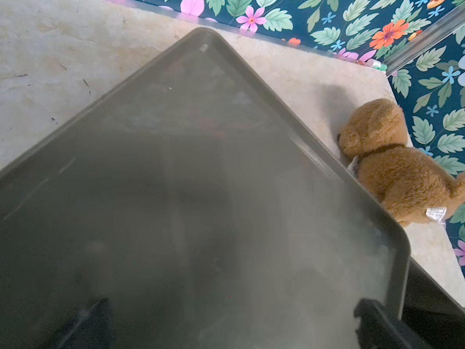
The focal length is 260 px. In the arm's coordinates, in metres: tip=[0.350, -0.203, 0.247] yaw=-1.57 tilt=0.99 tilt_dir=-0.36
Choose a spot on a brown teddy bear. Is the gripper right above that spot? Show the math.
Brown teddy bear: at (405, 178)
Going straight down, the gripper lands at: (211, 309)
Gap right in the picture: about 0.377 m
Gap up in the picture: about 0.163 m
Picture right, in the arm's axes = (cos(yaw), sin(yaw)) = (cos(-1.57), sin(-1.57)) = (0.001, -1.000)
Picture up, in the arm's axes = (-sin(yaw), cos(yaw)) = (1.000, 0.001)
Move = gap right * picture right + gap up * picture up = 0.377 * (0.001, -1.000) + 0.163 * (1.000, 0.001) = (0.163, -0.377) m
New position = tip + move = (0.350, -0.203) + (0.163, -0.377) = (0.513, -0.580) m
Length of the move = sqrt(0.163^2 + (-0.377)^2) = 0.411 m
Lined up (within 0.02 m)? 0.411 >= 0.02, so no
